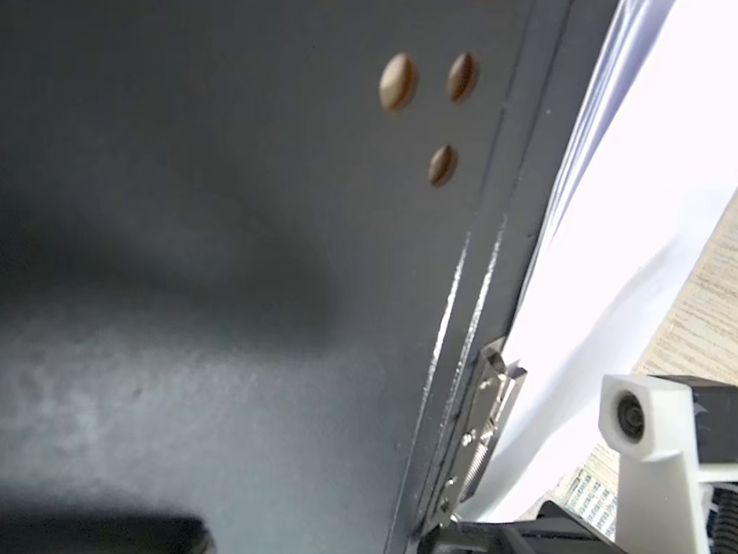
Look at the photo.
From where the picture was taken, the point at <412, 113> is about 3.0 inches away.
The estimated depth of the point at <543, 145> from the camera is 4.3 inches.
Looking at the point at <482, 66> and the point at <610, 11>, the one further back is the point at <610, 11>.
